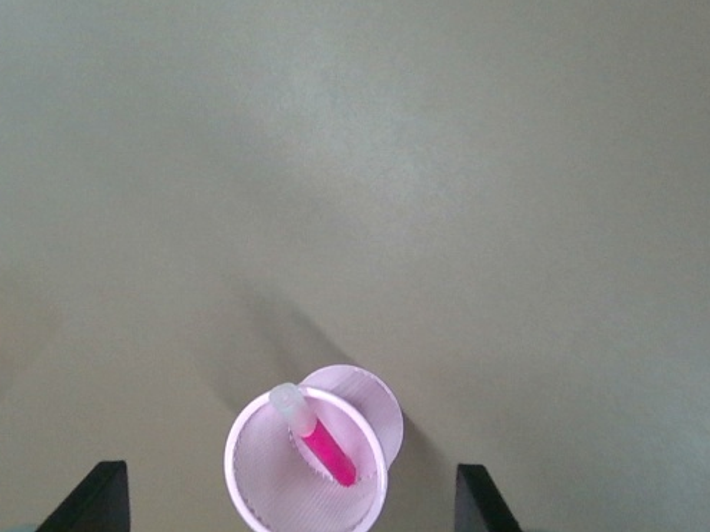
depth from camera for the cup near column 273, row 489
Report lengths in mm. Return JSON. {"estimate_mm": 325}
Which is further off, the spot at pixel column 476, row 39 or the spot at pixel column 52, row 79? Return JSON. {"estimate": "spot at pixel column 52, row 79"}
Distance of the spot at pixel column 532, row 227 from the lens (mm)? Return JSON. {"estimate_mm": 346}
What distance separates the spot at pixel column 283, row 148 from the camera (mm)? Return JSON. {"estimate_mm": 385}
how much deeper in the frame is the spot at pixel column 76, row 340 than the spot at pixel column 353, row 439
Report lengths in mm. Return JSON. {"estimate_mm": 62}
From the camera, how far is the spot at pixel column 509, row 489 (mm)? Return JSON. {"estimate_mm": 347}
